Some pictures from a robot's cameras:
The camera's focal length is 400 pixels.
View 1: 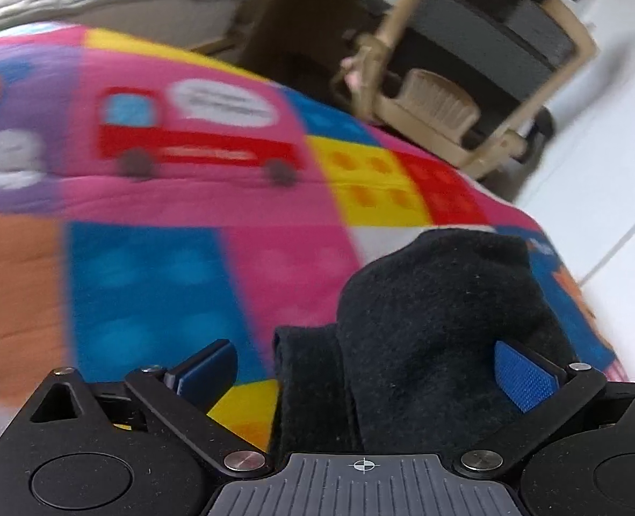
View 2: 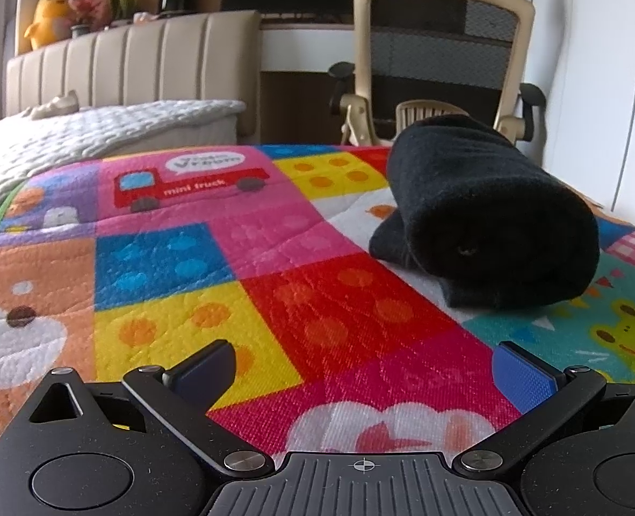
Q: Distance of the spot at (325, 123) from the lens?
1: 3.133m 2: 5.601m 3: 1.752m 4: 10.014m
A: 3: 1.752m
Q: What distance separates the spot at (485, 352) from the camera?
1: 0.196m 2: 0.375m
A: 1: 0.196m
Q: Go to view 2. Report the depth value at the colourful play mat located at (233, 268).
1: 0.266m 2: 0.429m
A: 1: 0.266m
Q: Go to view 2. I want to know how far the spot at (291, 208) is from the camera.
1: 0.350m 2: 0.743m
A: 1: 0.350m
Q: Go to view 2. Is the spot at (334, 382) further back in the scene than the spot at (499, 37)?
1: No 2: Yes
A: 1: No
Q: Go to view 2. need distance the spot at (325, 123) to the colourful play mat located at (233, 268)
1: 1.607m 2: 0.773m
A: 1: 1.607m
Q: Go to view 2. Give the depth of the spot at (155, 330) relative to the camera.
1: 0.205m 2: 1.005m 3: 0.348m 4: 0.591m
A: 1: 0.205m
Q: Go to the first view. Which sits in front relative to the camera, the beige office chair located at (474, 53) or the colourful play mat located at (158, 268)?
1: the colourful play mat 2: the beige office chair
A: 1: the colourful play mat
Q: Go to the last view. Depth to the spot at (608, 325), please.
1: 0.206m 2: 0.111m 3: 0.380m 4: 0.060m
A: 1: 0.206m
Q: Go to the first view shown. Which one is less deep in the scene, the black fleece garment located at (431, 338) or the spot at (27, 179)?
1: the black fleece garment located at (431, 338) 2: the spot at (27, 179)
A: 1: the black fleece garment located at (431, 338)
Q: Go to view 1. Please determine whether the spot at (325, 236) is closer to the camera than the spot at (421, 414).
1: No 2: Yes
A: 1: No
